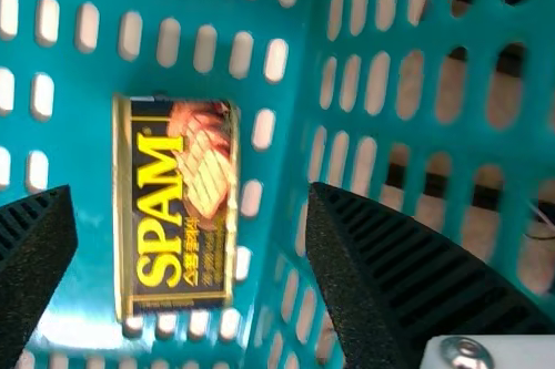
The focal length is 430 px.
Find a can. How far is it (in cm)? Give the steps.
Location: (177, 204)
Edge pixels: (176, 101), (176, 309)
Size in pixels = 309 - 101 = 208 px
Real size: about 8.3 cm
Distance from the camera = focal length * real size / size in pixels = 430 * 8.3 / 208 = 17.2 cm
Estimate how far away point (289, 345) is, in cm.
20.1
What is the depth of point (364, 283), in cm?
9.0
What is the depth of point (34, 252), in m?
0.108
